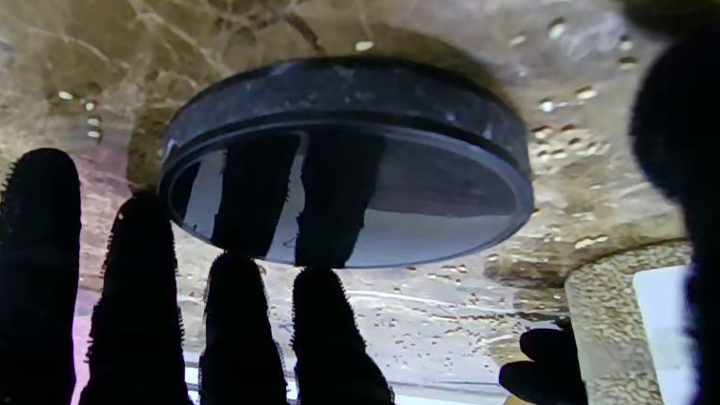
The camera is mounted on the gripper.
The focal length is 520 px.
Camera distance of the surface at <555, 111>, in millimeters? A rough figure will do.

114 mm.

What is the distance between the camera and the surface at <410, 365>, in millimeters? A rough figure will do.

422 mm.

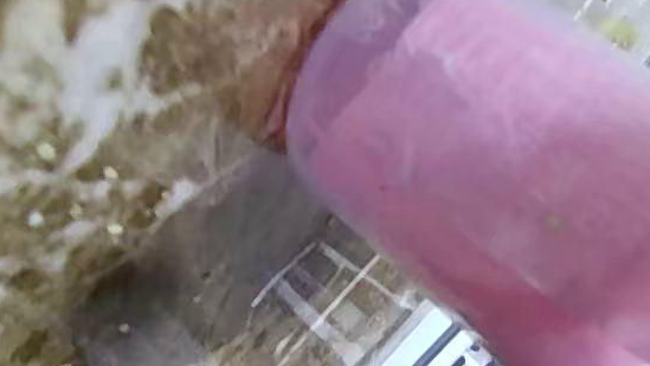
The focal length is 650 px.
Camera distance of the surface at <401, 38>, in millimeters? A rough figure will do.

116 mm.

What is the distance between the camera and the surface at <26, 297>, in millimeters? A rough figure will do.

112 mm.

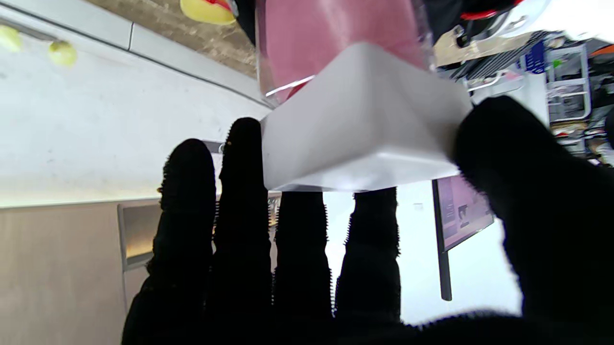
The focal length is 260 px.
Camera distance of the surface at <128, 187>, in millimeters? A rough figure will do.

571 mm.

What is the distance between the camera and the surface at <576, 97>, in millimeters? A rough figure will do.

2035 mm.

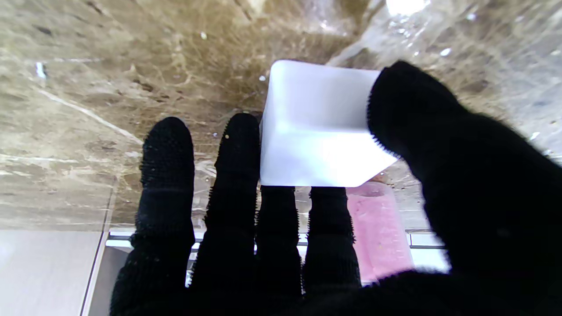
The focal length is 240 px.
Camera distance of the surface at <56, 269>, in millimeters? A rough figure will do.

432 mm.

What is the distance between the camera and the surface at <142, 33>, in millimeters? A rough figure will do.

78 mm.

